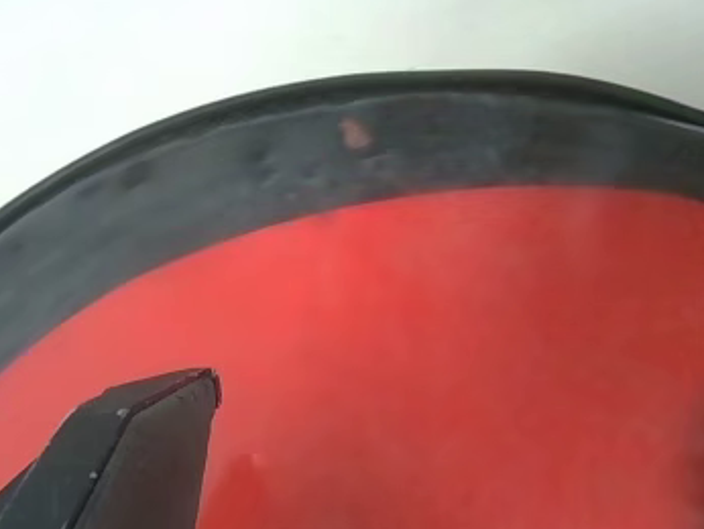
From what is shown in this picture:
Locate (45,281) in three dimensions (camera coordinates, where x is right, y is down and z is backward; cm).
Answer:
(-5.0, 0.3, -13.6)

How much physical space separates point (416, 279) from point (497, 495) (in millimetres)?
37

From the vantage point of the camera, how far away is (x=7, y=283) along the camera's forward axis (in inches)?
5.33

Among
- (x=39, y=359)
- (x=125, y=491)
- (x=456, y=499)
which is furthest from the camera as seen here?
(x=39, y=359)

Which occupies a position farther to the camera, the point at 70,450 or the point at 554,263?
the point at 554,263

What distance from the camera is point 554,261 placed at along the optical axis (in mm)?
121

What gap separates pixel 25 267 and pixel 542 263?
3.31 inches

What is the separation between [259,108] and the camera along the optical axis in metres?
0.14

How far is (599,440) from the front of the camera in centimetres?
10.3

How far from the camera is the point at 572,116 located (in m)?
0.13

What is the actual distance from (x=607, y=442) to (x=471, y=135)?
56 millimetres

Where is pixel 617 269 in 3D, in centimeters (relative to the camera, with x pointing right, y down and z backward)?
(4.0, 0.1, -11.7)

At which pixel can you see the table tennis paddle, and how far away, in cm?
(440, 365), 11.5 cm

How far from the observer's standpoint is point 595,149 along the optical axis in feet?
0.42

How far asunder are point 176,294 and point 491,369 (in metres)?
0.05

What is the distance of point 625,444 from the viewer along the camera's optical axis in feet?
0.33

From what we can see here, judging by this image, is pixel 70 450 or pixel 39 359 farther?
pixel 39 359

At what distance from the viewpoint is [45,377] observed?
0.13 meters
